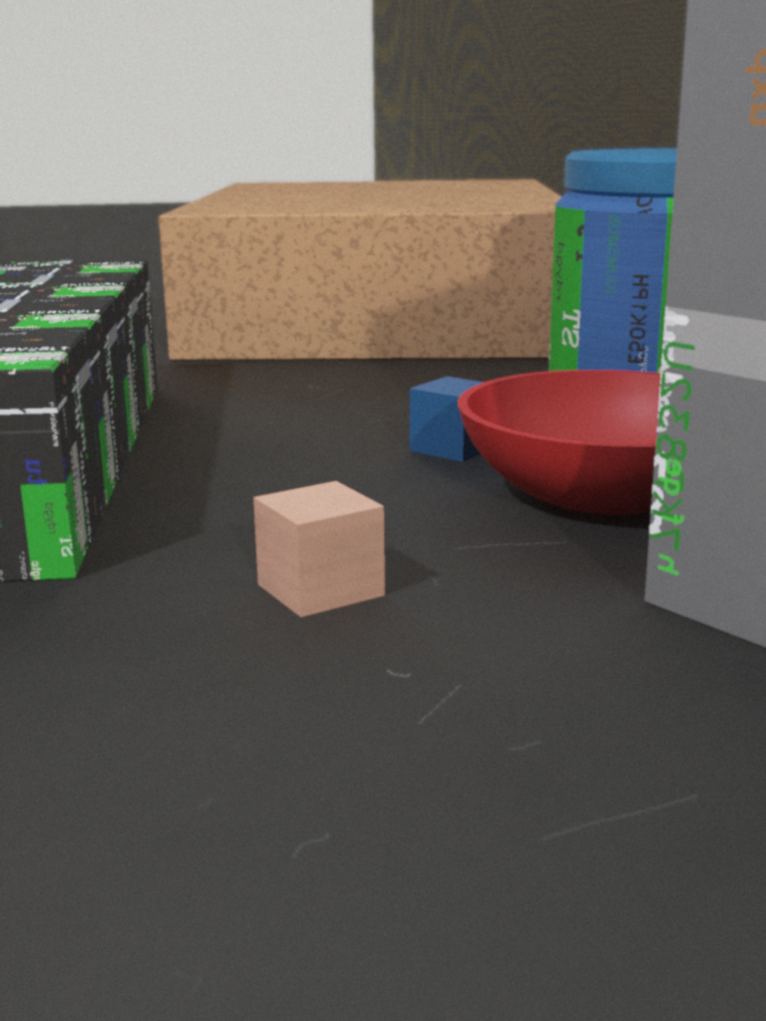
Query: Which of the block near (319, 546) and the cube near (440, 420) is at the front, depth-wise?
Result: The block
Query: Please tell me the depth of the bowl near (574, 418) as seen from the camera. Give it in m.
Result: 0.411 m
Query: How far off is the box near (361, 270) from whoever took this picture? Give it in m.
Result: 0.566 m
